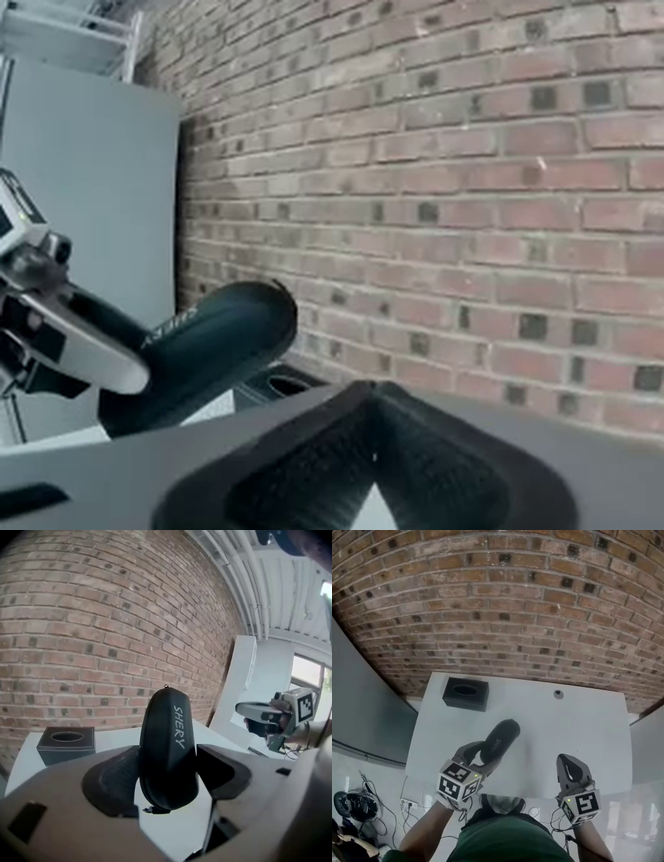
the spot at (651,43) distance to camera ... 308 mm
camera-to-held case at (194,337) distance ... 231 mm
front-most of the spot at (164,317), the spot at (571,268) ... The spot at (571,268)
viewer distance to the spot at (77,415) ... 915 mm
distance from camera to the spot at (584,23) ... 363 mm
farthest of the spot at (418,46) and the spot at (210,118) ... The spot at (210,118)
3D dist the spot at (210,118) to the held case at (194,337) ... 952 mm
